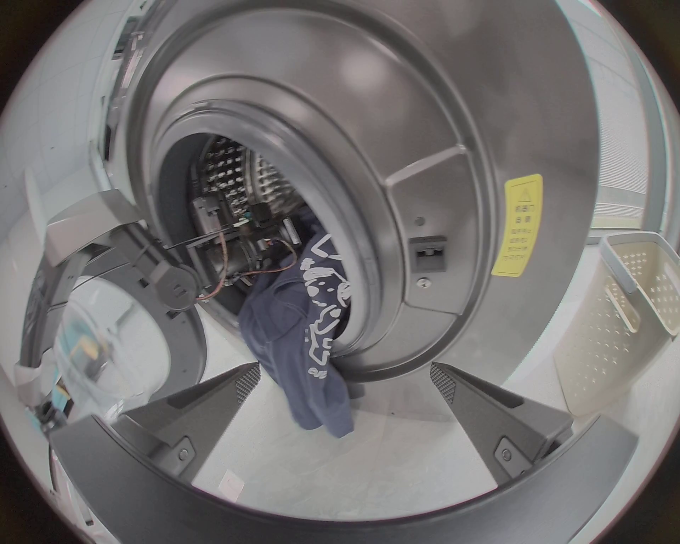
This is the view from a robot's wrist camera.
1. Going by depth from the camera, is the point at (488, 330) the nearer one relative to the point at (434, 331)?
Yep.
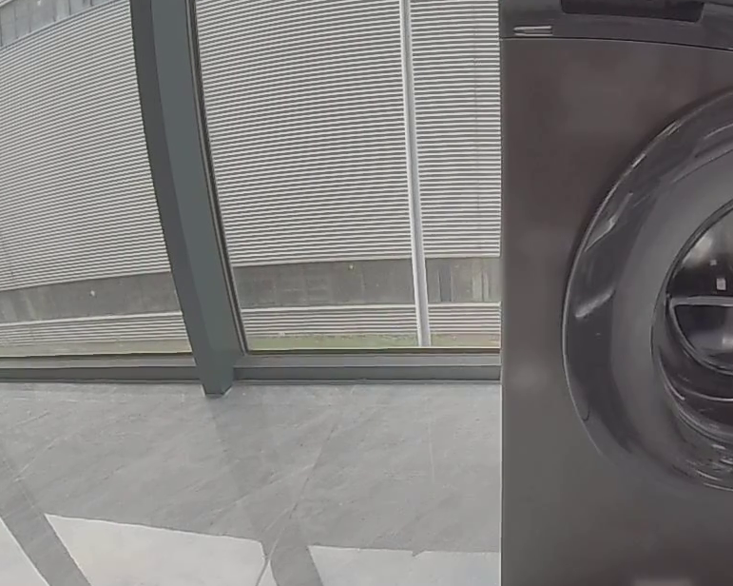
2. Going by depth from the camera, is the point at (713, 255) the nearer one relative to the point at (404, 283)?
Yep.
